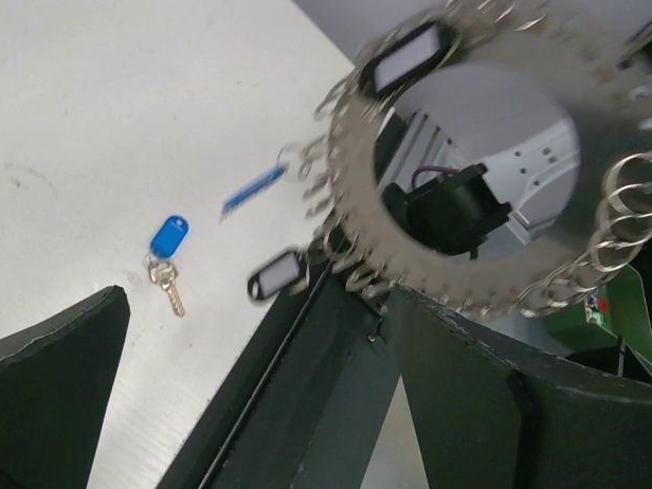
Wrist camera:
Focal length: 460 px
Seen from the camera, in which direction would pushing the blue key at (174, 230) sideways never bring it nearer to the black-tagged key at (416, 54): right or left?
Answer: left
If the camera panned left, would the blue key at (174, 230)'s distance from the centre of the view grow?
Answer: no
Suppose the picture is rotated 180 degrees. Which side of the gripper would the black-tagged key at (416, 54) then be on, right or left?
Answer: left
